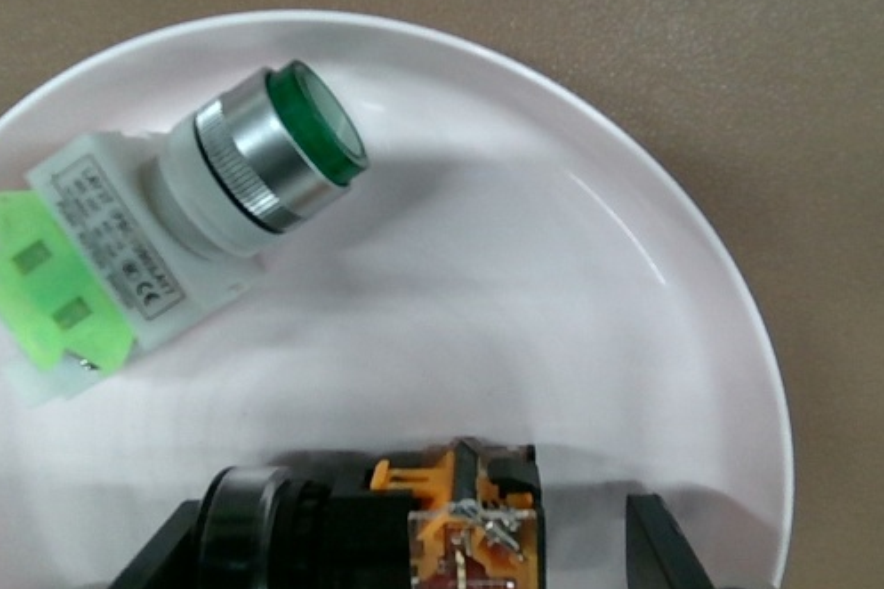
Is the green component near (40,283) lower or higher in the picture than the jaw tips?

Higher.

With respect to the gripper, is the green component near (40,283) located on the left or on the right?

Left.

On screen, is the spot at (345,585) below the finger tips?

Yes.

